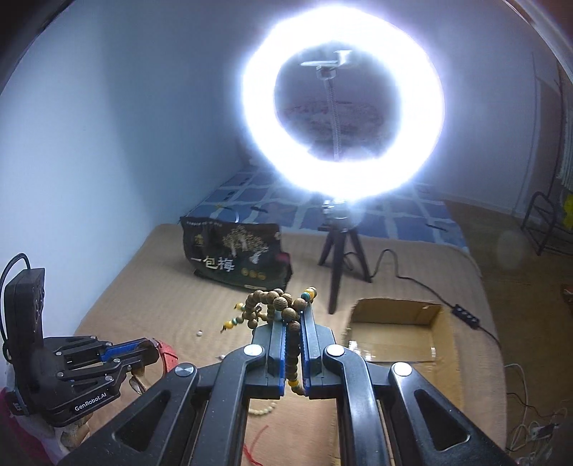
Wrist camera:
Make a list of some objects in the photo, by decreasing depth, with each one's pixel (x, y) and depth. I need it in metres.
- black snack bag: [250, 256]; 0.414 m
- cardboard box: [386, 332]; 0.336 m
- black inline remote control: [465, 316]; 0.317 m

